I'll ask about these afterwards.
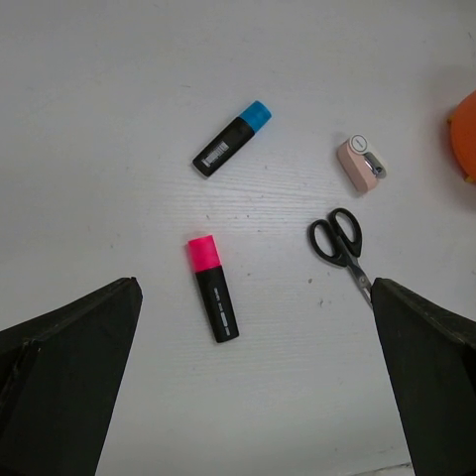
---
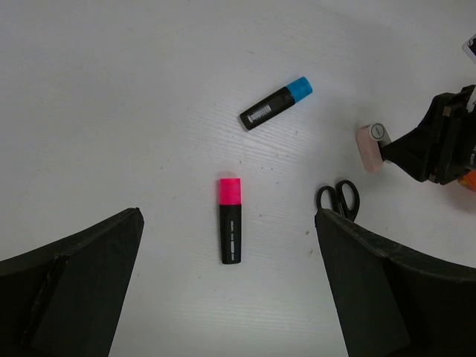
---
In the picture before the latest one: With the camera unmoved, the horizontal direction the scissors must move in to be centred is left.
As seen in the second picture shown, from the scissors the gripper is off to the left.
